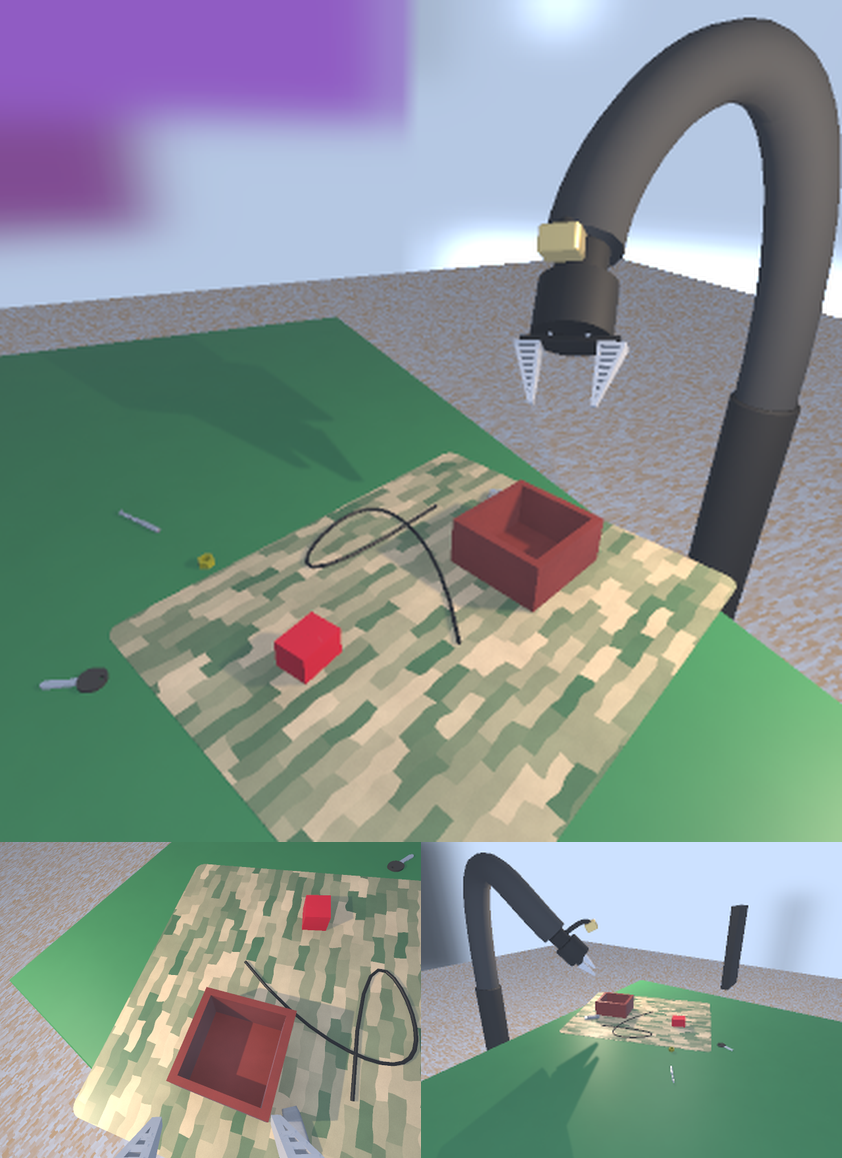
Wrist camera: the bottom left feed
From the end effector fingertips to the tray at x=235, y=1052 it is 14.6 cm.
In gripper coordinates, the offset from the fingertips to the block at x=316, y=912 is 12.9 cm to the right, 11.0 cm up and 22.5 cm forward.
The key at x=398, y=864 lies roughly 43.1 cm from the fingertips.
